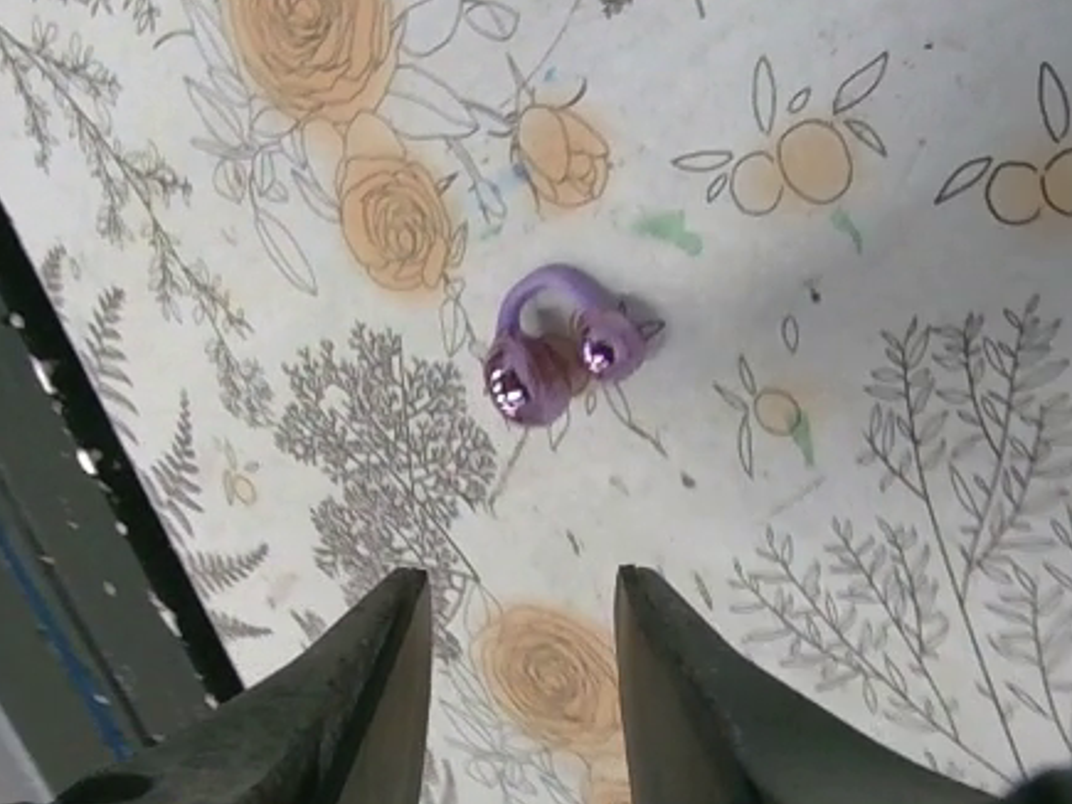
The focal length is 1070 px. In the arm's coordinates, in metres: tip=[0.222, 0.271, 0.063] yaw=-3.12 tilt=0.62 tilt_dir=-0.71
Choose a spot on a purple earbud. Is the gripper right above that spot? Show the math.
Purple earbud: at (528, 373)
Spot straight below the gripper: (678, 425)
Error right in the picture: about -0.024 m
Error up in the picture: about 0.011 m
Picture right, in the arm's axes = (cos(yaw), sin(yaw)) = (cos(-3.12), sin(-3.12)) = (-1.000, -0.022)
Picture up, in the arm's axes = (-sin(yaw), cos(yaw)) = (0.022, -1.000)
Move = error right * picture right + error up * picture up = -0.024 * (-1.000, -0.022) + 0.011 * (0.022, -1.000) = (0.024, -0.010) m
New position = tip + move = (0.222, 0.271) + (0.024, -0.010) = (0.246, 0.261) m
Distance to move = sqrt(0.024^2 + (-0.010)^2) = 0.026 m
Lined up (within 0.02 m)? 0.026 >= 0.02, so no
